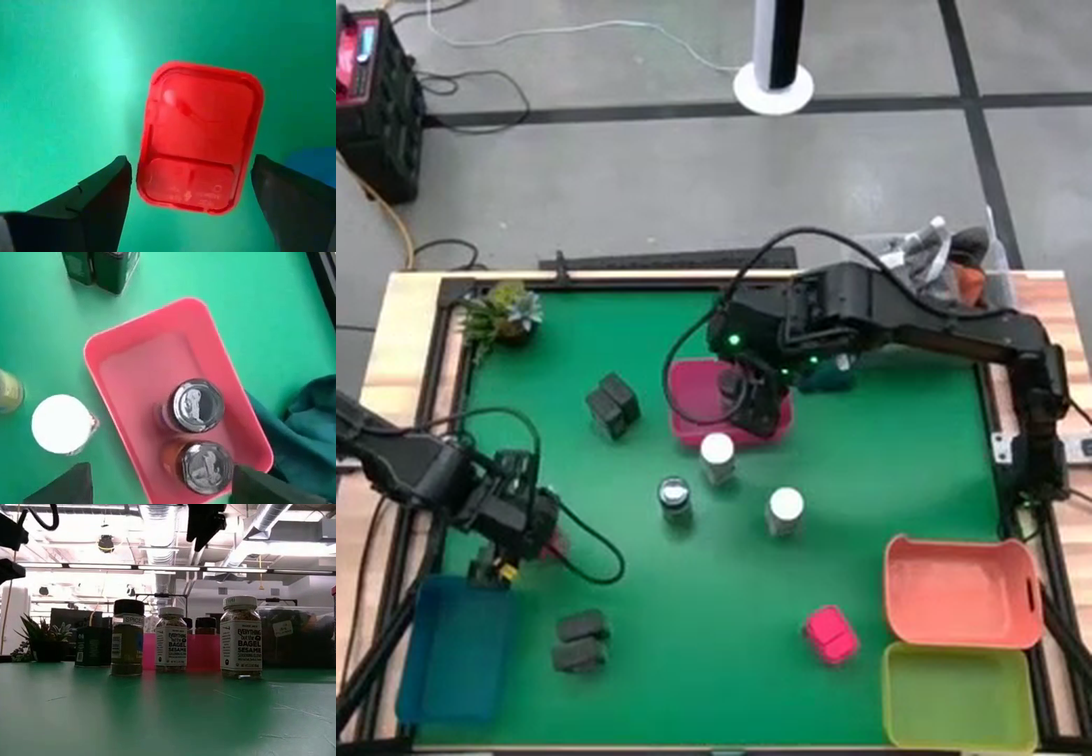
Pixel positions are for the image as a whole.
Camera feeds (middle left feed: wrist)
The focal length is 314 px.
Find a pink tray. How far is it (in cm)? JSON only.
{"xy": [141, 362], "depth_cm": 36.0}
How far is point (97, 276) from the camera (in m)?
0.33
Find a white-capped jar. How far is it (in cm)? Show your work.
Pixel: (60, 425)
Edges: (37, 407), (86, 442)
Size in the image = √((86 − 37)² + (442 − 407)²) = 60 px
Actual size ≈ 4.7 cm
Distance from the camera = focal length × actual size ÷ size in the image = 314 × 4.7 ÷ 60 = 24.6 cm
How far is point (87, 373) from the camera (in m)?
0.36
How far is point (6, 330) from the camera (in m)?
0.35
